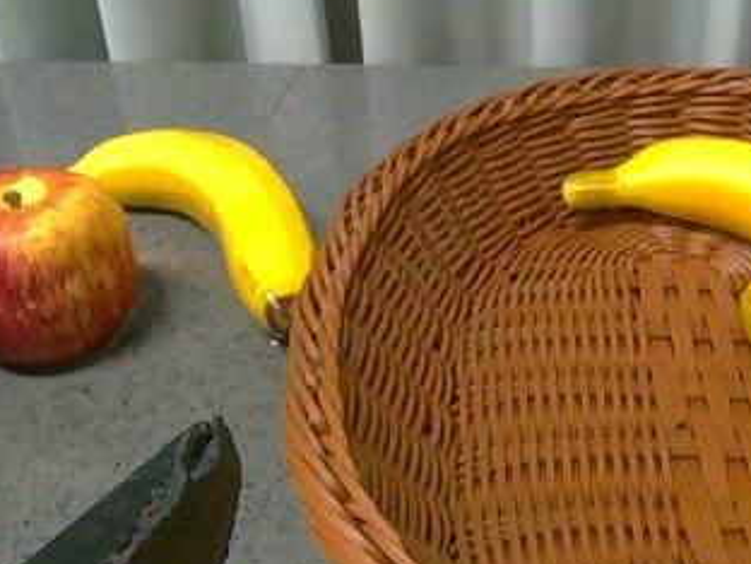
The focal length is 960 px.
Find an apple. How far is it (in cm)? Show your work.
Pixel: (27, 259)
Endpoints: (10, 169), (49, 362)
Size in the image = sqrt((49 - 10)^2 + (362 - 169)^2) = 197 px
Physical size ≈ 7.4 cm
Depth = focal length * physical size / size in the image = 960 * 7.4 / 197 = 36.1 cm
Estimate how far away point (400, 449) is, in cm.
28.2
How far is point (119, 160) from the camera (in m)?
0.45
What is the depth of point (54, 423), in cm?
33.4
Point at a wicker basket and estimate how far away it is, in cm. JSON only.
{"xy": [557, 478], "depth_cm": 29.8}
